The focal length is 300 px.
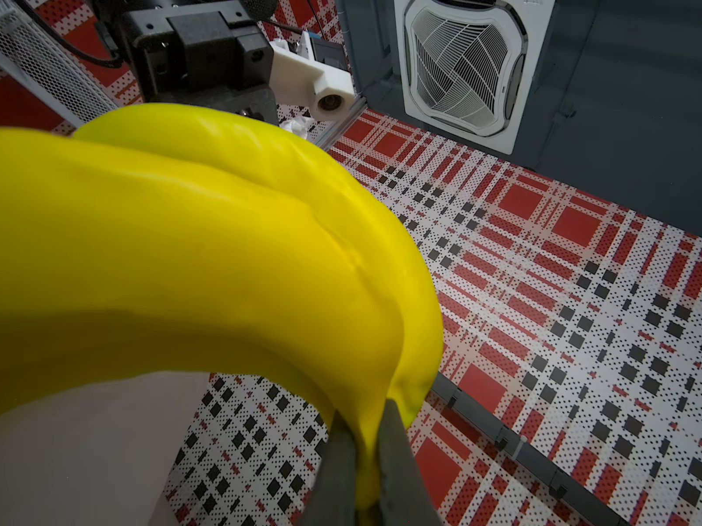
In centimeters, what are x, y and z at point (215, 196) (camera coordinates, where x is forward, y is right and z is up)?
(6.2, -2.8, 1.3)

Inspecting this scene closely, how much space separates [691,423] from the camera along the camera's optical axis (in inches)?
16.28

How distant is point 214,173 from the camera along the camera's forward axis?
0.066 meters

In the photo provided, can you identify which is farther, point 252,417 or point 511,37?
point 511,37

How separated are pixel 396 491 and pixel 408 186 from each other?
0.710 m

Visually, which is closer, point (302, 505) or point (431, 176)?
point (302, 505)

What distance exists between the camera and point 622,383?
0.454 m

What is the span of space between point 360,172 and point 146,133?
0.741 m

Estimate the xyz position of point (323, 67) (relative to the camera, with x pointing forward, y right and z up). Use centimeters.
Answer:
(22.1, -2.0, 13.7)

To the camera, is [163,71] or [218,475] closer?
[163,71]

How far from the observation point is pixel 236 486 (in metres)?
0.568

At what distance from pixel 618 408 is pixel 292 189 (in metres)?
0.615

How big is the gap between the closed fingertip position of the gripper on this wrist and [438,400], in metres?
0.487

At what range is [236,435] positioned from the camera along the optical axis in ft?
1.980

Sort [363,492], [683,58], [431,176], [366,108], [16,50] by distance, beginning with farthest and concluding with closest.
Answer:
[683,58]
[366,108]
[431,176]
[16,50]
[363,492]

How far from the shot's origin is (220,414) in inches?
24.72

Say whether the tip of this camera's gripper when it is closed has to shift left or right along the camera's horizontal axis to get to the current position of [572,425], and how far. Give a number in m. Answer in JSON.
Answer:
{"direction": "right", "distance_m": 0.346}

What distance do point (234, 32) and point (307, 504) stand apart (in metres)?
0.204

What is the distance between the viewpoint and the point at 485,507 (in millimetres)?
450

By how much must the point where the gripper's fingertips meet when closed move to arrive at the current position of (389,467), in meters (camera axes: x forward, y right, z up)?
(-0.028, 0.004, 0.006)

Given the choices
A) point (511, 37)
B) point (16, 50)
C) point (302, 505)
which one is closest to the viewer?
point (16, 50)

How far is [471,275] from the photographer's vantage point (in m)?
0.591

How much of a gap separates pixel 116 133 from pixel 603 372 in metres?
0.646

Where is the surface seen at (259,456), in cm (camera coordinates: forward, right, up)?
(57.6, -17.2, -34.6)

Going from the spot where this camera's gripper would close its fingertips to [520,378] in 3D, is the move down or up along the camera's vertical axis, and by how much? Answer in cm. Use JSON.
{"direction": "down", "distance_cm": 13.6}

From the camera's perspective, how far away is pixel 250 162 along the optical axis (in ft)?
0.235

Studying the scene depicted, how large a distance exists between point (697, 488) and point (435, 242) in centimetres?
50.9
